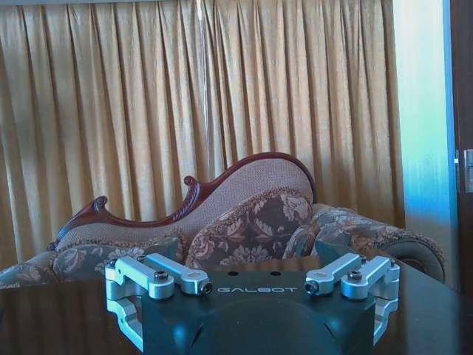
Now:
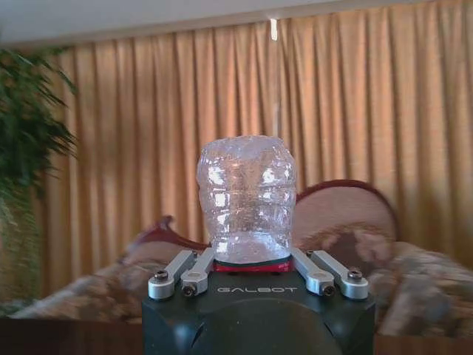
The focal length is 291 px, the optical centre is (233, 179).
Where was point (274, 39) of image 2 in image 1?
[199, 19]
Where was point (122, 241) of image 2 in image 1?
[48, 230]
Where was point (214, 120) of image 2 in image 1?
[143, 99]
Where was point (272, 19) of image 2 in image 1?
out of view
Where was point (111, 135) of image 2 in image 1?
[25, 116]
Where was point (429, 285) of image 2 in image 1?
[336, 229]
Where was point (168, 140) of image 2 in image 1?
[95, 120]
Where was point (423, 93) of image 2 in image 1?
[332, 76]
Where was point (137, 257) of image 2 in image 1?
[70, 241]
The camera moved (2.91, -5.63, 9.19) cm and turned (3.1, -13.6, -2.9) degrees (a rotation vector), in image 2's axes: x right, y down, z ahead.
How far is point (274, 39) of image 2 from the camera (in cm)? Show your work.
Same point in image 1: (199, 19)
Lens distortion: small
Without the rotation = (199, 19) rotated by (-3.1, 13.6, 2.9) degrees = (276, 39)
Disparity in x = 276 - 274 = 2 px, too small to triangulate
Estimated depth: about 229.0 cm
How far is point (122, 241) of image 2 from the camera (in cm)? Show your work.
Same point in image 1: (48, 230)
Lens distortion: small
Without the rotation = (48, 230) rotated by (-3.1, 13.6, 2.9) degrees = (130, 233)
Disparity in x = 130 - 122 = 8 px, too small to triangulate
Estimated depth: about 251.0 cm
